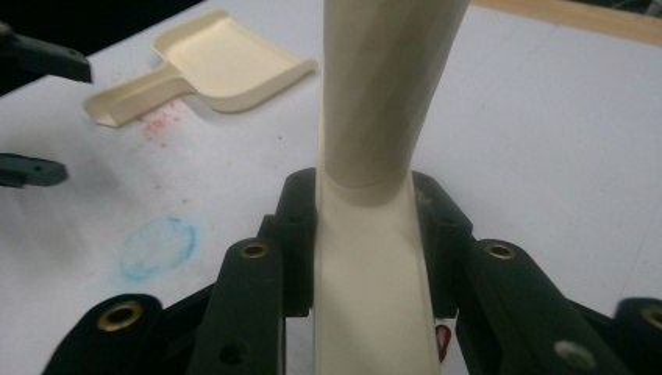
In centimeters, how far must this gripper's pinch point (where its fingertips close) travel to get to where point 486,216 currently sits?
12.6

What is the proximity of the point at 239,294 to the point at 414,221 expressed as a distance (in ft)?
0.162

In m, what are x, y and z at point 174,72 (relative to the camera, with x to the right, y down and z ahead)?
(-0.151, -0.111, 0.327)

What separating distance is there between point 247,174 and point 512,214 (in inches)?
6.96

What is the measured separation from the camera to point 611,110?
0.817 ft

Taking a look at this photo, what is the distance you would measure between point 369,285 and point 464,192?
0.523 feet

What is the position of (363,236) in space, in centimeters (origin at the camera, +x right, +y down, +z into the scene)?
(0.8, 1.3, 8.7)

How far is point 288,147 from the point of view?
0.851 ft

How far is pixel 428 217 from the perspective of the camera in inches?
3.32

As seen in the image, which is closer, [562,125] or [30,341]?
[30,341]

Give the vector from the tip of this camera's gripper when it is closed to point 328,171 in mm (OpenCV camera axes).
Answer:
(-9, -11, -14)

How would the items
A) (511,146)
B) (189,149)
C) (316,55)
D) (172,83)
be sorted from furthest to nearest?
1. (316,55)
2. (172,83)
3. (189,149)
4. (511,146)

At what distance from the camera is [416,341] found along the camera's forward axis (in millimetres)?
70

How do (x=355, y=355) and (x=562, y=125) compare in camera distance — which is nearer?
(x=355, y=355)

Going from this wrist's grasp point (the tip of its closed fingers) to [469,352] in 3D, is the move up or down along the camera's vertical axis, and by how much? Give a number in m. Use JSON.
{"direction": "down", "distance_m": 0.028}

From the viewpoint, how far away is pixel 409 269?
8.0cm

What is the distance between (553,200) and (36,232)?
0.342 meters

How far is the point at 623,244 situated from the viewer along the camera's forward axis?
0.185 m

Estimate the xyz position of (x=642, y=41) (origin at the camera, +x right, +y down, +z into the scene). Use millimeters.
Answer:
(275, -128, 298)

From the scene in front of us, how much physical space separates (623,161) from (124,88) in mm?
390

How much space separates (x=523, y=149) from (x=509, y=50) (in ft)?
0.418

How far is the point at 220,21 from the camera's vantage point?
15.71 inches

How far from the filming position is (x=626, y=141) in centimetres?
22.9

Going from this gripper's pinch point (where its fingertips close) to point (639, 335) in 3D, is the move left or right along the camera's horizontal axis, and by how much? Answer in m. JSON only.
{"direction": "right", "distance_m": 0.041}

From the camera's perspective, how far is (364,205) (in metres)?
0.093

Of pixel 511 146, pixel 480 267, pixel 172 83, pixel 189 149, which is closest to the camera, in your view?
pixel 480 267

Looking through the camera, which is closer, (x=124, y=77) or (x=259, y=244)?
(x=259, y=244)
